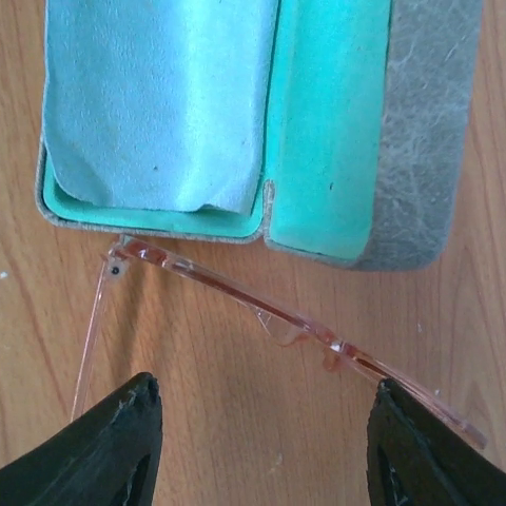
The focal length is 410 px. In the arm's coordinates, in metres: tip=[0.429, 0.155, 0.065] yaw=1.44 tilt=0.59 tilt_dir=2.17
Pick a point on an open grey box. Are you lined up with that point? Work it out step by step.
Open grey box: at (421, 127)
Where the gripper would land: (199, 331)
Gap right in the picture ≈ 0.013 m
Gap up in the picture ≈ 0.056 m
Picture right, in the arm's axes = (cos(yaw), sin(yaw)) = (cos(1.44), sin(1.44)) = (0.130, 0.991)
Picture up, in the arm's axes = (-sin(yaw), cos(yaw)) = (-0.991, 0.130)
Move = gap right × picture right + gap up × picture up = 0.013 × (0.130, 0.991) + 0.056 × (-0.991, 0.130) = (-0.054, 0.020) m
New position = tip + move = (0.429, 0.155) + (-0.054, 0.020) = (0.375, 0.175) m
Length of the move = √((-0.054)² + 0.020²) = 0.058 m
Lined up (within 0.02 m)? 0.058 ≥ 0.02, so no
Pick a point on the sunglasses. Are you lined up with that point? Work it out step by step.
Sunglasses: at (274, 312)
Where the gripper would land: (199, 331)
Gap right in the picture ≈ 0.029 m
Gap up in the picture ≈ 0.004 m
Picture right, in the arm's axes = (cos(yaw), sin(yaw)) = (cos(1.44), sin(1.44)) = (0.130, 0.991)
Picture up, in the arm's axes = (-sin(yaw), cos(yaw)) = (-0.991, 0.130)
Move = gap right × picture right + gap up × picture up = 0.029 × (0.130, 0.991) + 0.004 × (-0.991, 0.130) = (0.000, 0.029) m
New position = tip + move = (0.429, 0.155) + (0.000, 0.029) = (0.429, 0.184) m
Length of the move = √(0.000² + 0.029²) = 0.029 m
Lined up (within 0.02 m)? 0.029 ≥ 0.02, so no
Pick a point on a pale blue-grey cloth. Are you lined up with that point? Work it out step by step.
Pale blue-grey cloth: at (157, 96)
Where the gripper would land: (199, 331)
Gap right in the picture ≈ -0.014 m
Gap up in the picture ≈ 0.076 m
Picture right, in the arm's axes = (cos(yaw), sin(yaw)) = (cos(1.44), sin(1.44)) = (0.130, 0.991)
Picture up, in the arm's axes = (-sin(yaw), cos(yaw)) = (-0.991, 0.130)
Move = gap right × picture right + gap up × picture up = -0.014 × (0.130, 0.991) + 0.076 × (-0.991, 0.130) = (-0.077, -0.004) m
New position = tip + move = (0.429, 0.155) + (-0.077, -0.004) = (0.352, 0.151) m
Length of the move = √((-0.077)² + (-0.004)²) = 0.077 m
Lined up (within 0.02 m)? 0.077 ≥ 0.02, so no
